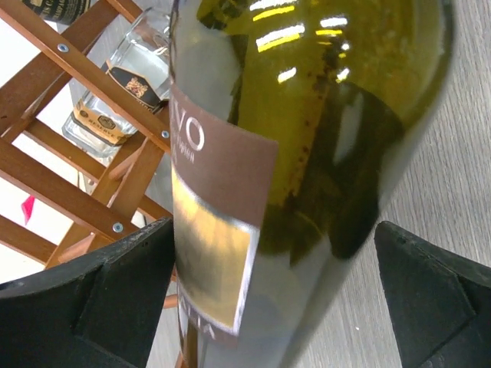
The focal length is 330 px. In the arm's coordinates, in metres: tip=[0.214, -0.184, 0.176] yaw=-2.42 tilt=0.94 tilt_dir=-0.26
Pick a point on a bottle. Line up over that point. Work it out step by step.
Bottle: pixel (97, 128)
Going straight down, the gripper lands at: (275, 225)
Error right in the picture: about -0.302 m
Error up in the picture: about 0.053 m
Picture right, in the arm's axes = (cos(yaw), sin(yaw)) = (cos(-2.42), sin(-2.42)) = (-0.751, -0.661)
Picture up, in the arm's axes = (-sin(yaw), cos(yaw)) = (0.661, -0.751)
Move = error right * picture right + error up * picture up = -0.302 * (-0.751, -0.661) + 0.053 * (0.661, -0.751) = (0.262, 0.160) m
Target = tip + move = (0.214, -0.184) + (0.262, 0.160) = (0.476, -0.024) m
Distance to move = sqrt(0.262^2 + 0.160^2) = 0.307 m
Lined up before the move (within 0.02 m)? 0.307 >= 0.02, so no
